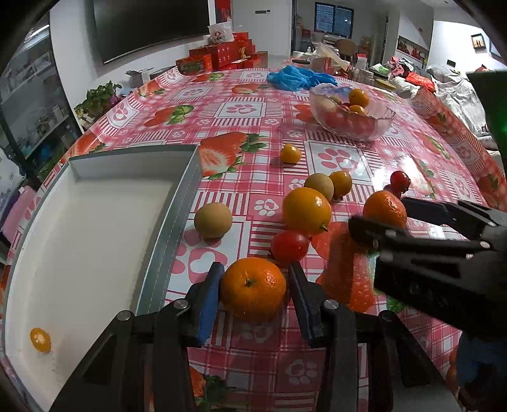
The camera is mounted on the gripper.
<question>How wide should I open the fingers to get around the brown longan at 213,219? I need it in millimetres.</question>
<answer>approx. 28 mm</answer>
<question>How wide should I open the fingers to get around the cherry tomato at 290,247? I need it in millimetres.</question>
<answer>approx. 25 mm</answer>
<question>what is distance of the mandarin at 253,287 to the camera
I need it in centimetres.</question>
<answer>approx. 9.5 cm</answer>
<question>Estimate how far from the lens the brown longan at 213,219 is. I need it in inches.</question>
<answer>approx. 5.2 in</answer>
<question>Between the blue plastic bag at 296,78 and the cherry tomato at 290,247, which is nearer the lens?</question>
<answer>the cherry tomato</answer>
